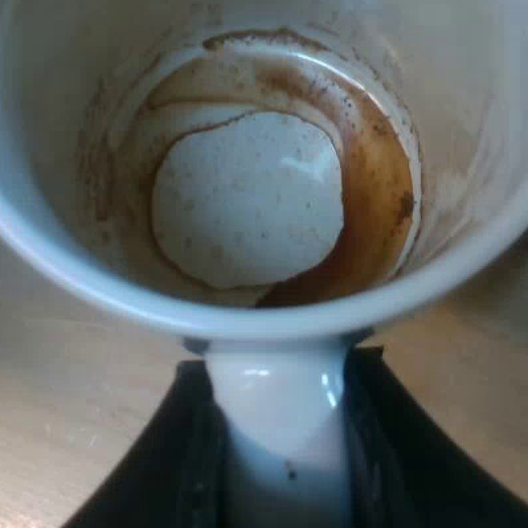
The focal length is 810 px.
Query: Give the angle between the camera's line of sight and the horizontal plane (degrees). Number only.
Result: 76
